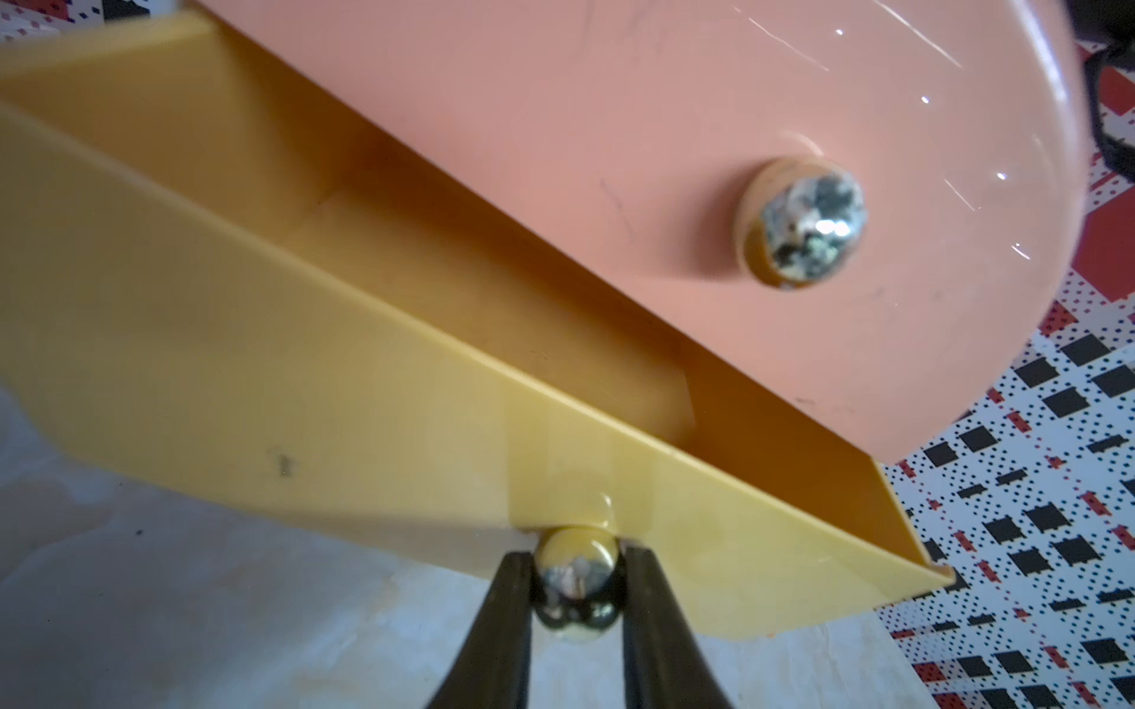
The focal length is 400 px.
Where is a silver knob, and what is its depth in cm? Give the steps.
Location: (577, 604)
Edges: (541, 583), (622, 584)
Size in the image = √((622 − 541)² + (584 − 583)²) = 81 px
True size ≈ 1.7 cm
Depth = focal length × true size / size in the image = 400 × 1.7 / 81 = 8.4 cm
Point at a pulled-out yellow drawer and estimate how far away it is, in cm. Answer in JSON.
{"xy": [289, 333], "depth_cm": 5.4}
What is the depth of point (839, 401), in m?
0.11
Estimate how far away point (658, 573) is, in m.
0.08
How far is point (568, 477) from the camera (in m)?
0.08
